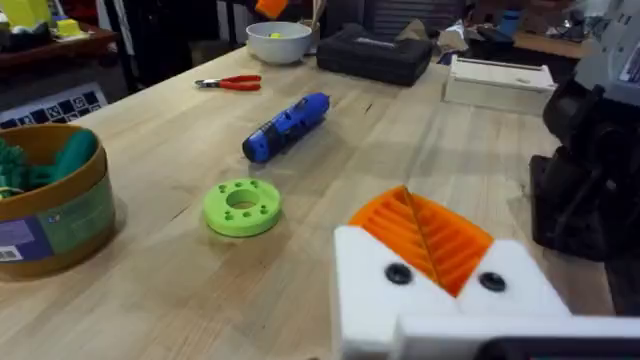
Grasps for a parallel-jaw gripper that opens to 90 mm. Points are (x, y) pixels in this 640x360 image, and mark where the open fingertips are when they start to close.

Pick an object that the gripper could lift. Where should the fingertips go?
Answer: [[238, 207], [252, 245]]

